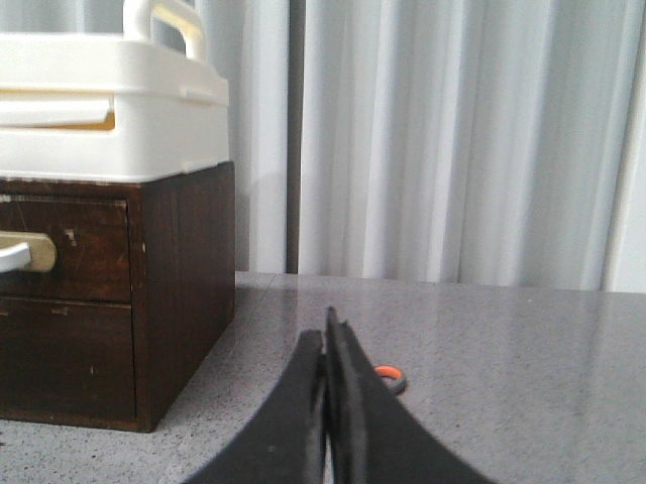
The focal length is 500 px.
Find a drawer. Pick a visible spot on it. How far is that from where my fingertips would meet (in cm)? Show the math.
Where the fingertips would meet: at (332, 366), depth ~ 11.7 cm
Drawer: at (86, 229), depth ~ 38.4 cm
Forward = object depth - fingertip depth = 38.4 - 11.7 = 26.7 cm
Right of the fingertips ~ -18.2 cm
Down from the fingertips ~ -3.3 cm
Straight-line distance = sqrt(forward**2 + right**2 + down**2) = sqrt(26.7**2 + (-18.2)**2 + (-3.3)**2) = 32.5 cm
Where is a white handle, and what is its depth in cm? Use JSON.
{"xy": [192, 29], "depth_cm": 53.6}
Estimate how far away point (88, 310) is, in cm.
39.6
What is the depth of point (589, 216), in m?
0.798
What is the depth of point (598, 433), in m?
0.440
